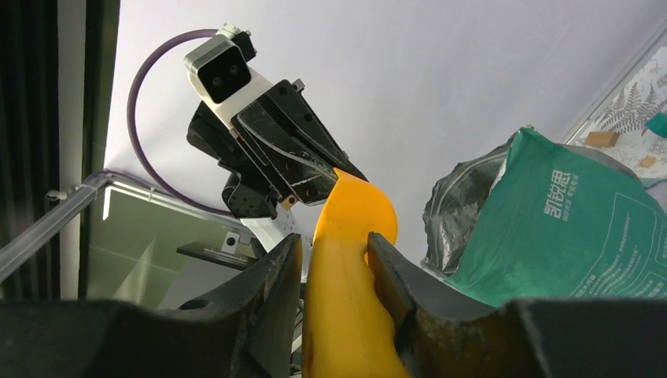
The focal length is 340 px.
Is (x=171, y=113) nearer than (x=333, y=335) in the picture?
No

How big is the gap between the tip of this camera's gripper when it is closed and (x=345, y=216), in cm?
2.4

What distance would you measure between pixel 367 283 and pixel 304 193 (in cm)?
20.4

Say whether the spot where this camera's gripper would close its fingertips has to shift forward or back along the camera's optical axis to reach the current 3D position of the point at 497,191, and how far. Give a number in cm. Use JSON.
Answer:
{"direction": "forward", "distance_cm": 10.7}

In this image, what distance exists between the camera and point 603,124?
62.9cm

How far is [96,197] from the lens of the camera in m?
0.81

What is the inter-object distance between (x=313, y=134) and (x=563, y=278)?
0.22 m

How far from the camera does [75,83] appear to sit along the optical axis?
6.486 ft

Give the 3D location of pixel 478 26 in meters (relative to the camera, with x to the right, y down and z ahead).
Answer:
(0.274, -0.321, 0.651)

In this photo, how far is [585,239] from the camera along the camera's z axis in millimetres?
252

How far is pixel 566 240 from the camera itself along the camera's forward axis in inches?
9.92

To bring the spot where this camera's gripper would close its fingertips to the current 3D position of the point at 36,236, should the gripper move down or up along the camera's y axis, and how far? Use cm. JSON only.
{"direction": "down", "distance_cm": 6.7}

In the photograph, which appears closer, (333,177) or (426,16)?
(333,177)

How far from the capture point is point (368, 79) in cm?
71.6

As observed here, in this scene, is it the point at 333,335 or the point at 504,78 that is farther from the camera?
the point at 504,78

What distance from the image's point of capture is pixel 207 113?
1.147ft

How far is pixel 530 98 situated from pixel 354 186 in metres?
0.70

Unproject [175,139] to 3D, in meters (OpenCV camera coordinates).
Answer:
(-0.376, -0.123, 0.787)

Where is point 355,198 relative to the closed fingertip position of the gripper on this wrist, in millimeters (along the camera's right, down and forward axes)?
(11, -15, 36)

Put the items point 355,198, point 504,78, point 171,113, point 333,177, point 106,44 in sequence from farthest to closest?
point 106,44, point 171,113, point 504,78, point 333,177, point 355,198

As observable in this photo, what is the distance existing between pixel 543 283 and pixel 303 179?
0.21 m

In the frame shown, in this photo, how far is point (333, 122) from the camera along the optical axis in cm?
77.5

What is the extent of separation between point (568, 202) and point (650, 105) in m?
0.48

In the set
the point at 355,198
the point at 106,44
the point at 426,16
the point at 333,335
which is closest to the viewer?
the point at 333,335

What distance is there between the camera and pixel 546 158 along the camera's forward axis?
0.27 m

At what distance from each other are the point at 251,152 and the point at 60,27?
2.24m

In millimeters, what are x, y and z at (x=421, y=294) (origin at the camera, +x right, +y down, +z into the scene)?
(19, 23, 76)
